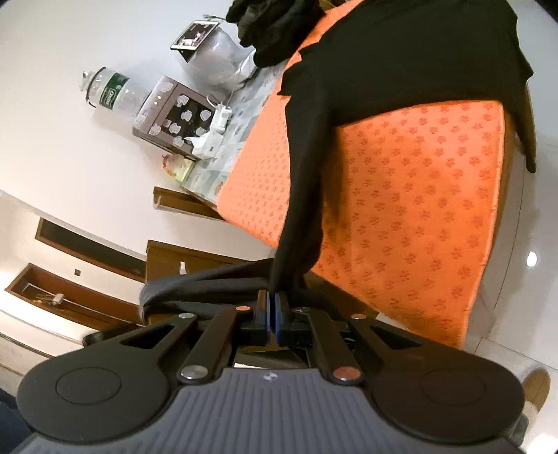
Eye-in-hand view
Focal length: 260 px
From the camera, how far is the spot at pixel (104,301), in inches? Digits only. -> 114.2
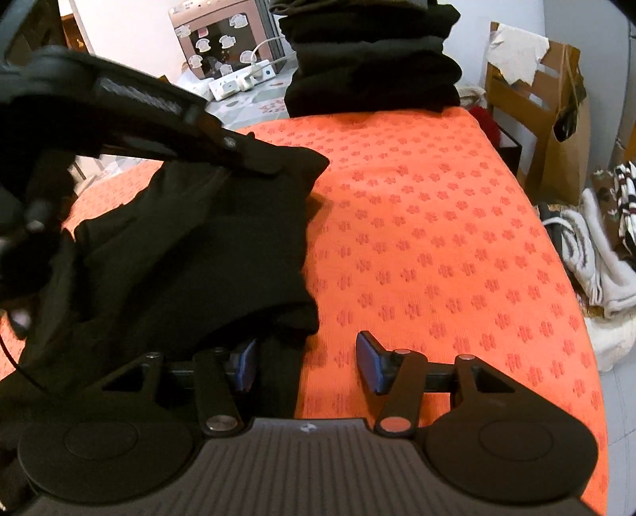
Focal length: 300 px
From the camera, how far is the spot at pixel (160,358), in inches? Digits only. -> 3.3
